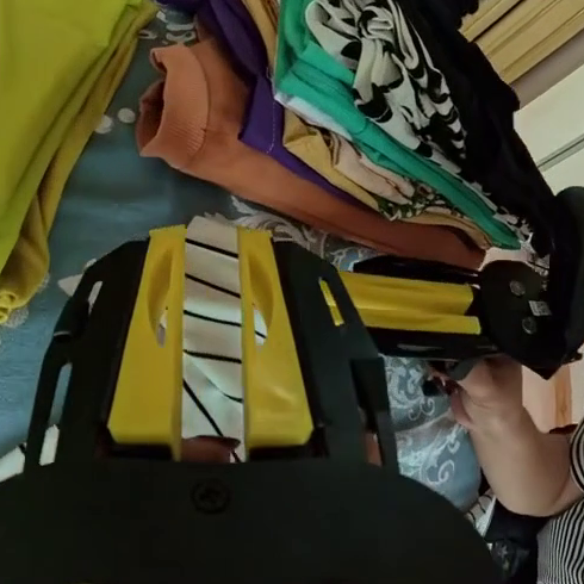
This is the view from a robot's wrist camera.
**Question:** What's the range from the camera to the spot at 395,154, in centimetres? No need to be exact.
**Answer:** 35 centimetres

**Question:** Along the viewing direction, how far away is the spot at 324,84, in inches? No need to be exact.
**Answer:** 12 inches

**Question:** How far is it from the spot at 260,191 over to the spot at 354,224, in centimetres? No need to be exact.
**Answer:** 15 centimetres

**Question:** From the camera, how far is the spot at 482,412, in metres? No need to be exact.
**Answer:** 0.49 metres

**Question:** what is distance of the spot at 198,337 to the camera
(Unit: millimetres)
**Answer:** 324 millimetres

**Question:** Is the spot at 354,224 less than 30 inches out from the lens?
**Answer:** Yes

